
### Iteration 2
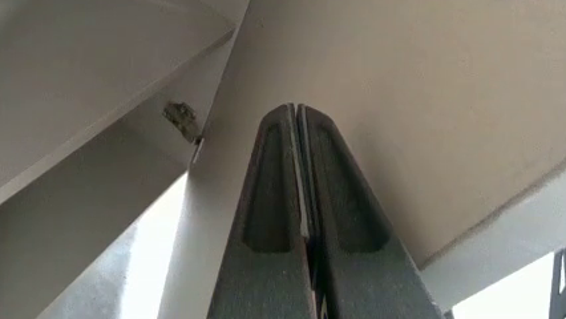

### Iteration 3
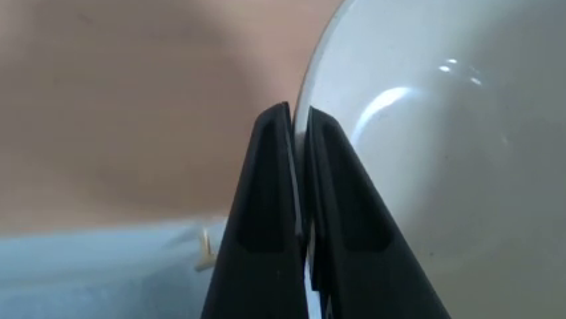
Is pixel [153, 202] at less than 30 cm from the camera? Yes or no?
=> Yes
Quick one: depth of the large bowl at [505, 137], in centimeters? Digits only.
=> 16.8
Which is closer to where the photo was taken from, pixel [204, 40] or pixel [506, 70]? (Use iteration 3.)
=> pixel [506, 70]
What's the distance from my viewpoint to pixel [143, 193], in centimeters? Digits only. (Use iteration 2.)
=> 63.1
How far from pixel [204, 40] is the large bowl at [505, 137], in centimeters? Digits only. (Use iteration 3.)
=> 15.4
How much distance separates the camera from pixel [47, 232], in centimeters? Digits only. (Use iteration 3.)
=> 15.9
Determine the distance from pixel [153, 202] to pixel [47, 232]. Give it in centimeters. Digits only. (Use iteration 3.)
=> 4.2
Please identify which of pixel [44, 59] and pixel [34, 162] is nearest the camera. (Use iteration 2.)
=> pixel [34, 162]
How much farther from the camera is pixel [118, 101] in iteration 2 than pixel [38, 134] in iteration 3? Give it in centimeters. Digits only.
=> 19.9
